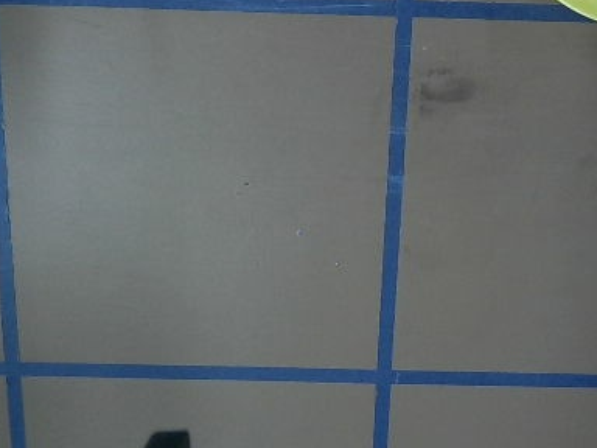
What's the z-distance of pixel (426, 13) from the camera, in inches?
16.2
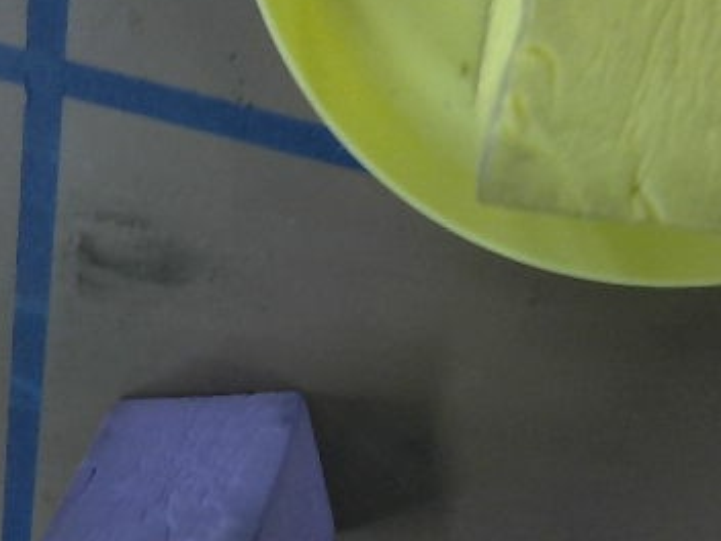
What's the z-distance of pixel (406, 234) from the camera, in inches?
9.7
